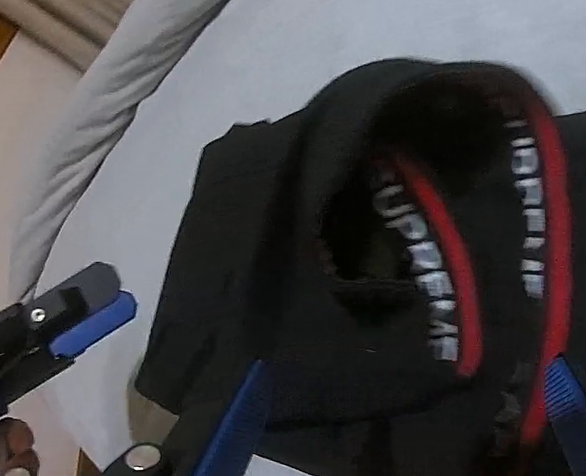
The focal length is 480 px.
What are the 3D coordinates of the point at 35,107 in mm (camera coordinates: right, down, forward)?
(-797, -376, 1265)

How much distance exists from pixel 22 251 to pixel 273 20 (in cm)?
60.2

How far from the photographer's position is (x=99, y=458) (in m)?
0.466

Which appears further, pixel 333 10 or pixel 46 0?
pixel 46 0

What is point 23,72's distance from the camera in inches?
49.15

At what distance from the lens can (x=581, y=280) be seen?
0.158m

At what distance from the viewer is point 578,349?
0.150m

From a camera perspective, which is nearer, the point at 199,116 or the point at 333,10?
the point at 333,10

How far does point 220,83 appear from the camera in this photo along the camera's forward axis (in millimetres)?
569

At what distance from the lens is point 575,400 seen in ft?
0.272

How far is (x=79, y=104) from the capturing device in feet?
2.366

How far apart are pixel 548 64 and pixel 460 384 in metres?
0.190

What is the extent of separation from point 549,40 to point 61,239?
31.48 inches

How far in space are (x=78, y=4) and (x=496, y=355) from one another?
1.486m

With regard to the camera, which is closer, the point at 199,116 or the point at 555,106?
the point at 555,106

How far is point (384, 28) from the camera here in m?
0.374

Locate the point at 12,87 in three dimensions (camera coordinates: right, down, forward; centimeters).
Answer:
(-87.6, -43.2, 122.5)
